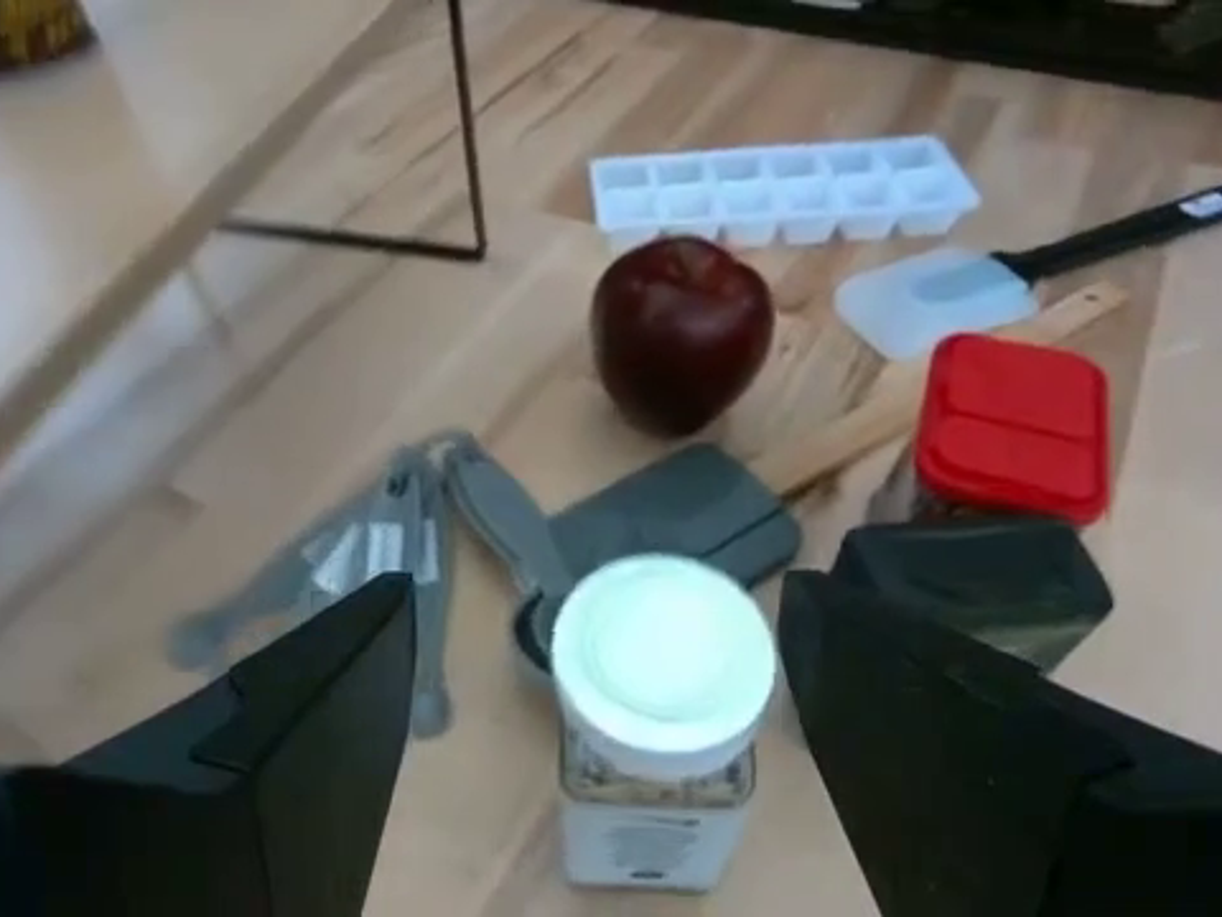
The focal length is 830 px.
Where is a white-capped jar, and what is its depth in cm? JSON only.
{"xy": [660, 648], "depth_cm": 17.4}
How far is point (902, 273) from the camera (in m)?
0.410
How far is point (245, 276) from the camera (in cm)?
46.8
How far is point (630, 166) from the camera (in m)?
0.464
